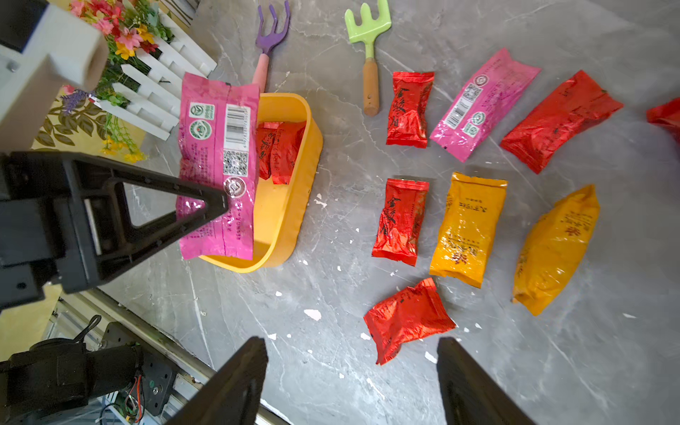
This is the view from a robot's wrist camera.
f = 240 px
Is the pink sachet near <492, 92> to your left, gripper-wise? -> No.
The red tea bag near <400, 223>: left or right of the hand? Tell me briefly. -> I'd say right.
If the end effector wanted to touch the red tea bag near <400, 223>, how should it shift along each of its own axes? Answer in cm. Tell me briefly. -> Go 6.3 centimeters right, 4.9 centimeters down and 18.8 centimeters forward.
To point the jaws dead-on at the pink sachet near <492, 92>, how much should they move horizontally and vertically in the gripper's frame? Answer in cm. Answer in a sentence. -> It's 16.6 centimeters right and 8.2 centimeters up in the gripper's frame.
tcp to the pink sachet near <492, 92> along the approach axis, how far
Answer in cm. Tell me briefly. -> Looks like 24.3 centimeters.
